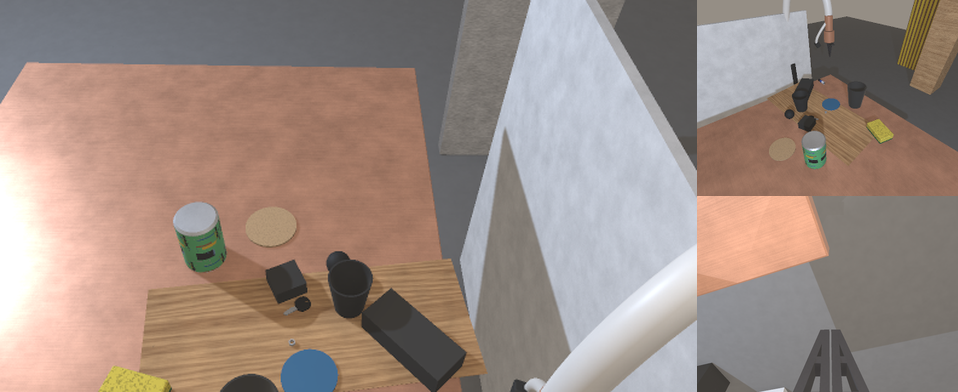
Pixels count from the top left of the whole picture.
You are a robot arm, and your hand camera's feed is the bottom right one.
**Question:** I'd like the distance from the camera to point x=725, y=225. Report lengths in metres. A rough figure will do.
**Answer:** 0.18

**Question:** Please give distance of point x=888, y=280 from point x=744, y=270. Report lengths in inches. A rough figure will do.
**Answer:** 39

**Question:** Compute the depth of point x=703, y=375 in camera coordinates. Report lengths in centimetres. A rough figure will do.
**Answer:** 142

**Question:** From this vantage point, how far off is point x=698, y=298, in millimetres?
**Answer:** 1212

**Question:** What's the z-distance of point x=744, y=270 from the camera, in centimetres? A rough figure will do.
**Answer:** 21

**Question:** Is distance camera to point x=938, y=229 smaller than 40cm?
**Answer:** Nope.

